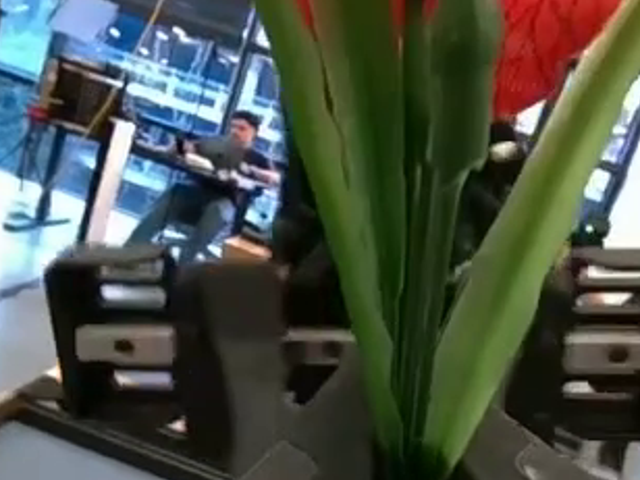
Measured from the camera, the closer of the spot at (435, 65) and the spot at (165, 92) is the spot at (435, 65).
The camera is separated from the spot at (55, 435) by 70.9 cm.
From where the picture was taken, the spot at (350, 71) is about 7.6 cm away.
The distance separating the spot at (165, 92) and the spot at (435, 65) is roughly 478.8 cm.
The spot at (127, 109) lies at roughly 424.3 cm from the camera.
In this image, the spot at (15, 80) is behind the spot at (397, 185) by roughly 470.0 cm.
distance from the spot at (55, 435) to the spot at (127, 109) is roughly 378.9 cm
